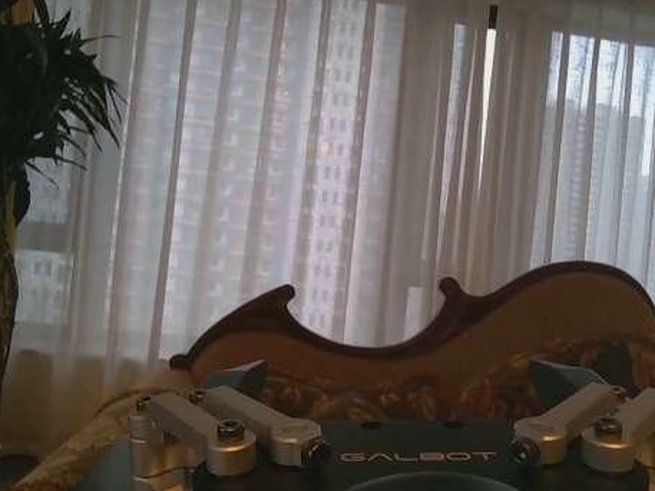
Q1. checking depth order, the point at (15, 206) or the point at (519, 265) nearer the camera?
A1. The point at (15, 206)

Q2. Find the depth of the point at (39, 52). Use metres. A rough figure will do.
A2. 1.5m

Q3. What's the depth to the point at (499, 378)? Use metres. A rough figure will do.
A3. 1.7m

